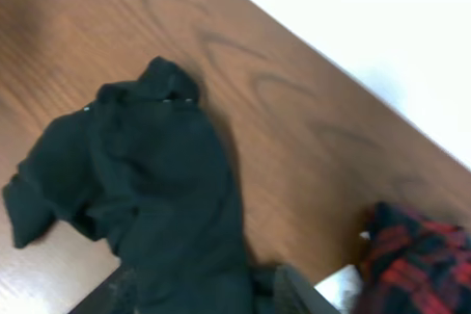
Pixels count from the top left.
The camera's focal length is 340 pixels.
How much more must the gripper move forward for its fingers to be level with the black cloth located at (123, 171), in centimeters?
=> 23.8cm
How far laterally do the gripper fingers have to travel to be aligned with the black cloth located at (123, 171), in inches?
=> 3.3in left
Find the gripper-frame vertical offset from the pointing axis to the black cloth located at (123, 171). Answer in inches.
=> 2.9in down
